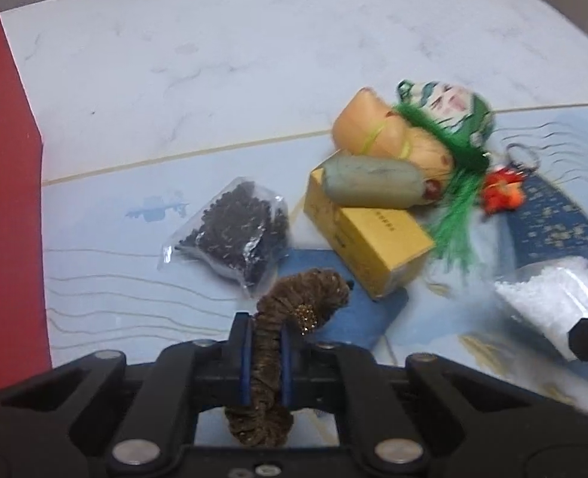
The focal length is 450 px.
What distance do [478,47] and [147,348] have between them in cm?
41.4

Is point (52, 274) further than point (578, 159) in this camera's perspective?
No

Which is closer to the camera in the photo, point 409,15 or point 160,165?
point 160,165

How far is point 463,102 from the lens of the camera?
0.870ft

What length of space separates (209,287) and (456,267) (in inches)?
5.38

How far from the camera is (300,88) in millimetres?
325

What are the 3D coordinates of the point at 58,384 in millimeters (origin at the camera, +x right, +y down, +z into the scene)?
(-49, 31, 81)

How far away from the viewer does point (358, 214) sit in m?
0.22

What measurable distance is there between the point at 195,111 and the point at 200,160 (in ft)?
0.17

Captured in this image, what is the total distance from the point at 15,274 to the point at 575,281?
0.815 feet

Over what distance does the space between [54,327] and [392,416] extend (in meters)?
0.19

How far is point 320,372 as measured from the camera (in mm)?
107

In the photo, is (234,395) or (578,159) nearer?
(234,395)

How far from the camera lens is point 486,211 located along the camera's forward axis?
26.9 cm

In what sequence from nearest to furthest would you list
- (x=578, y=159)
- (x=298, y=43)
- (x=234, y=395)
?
(x=234, y=395) → (x=578, y=159) → (x=298, y=43)

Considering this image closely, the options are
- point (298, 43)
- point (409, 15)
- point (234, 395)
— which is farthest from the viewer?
point (409, 15)

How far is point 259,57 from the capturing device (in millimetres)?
346

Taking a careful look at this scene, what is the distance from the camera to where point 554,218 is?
10.78 inches

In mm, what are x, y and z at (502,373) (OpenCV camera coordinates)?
(108, 70, 206)

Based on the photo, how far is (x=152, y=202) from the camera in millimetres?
250

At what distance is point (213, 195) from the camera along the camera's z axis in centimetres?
25.6

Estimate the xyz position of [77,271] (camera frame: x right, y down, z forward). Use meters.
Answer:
(-0.115, 0.018, 0.219)

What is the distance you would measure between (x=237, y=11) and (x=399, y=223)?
0.30 meters
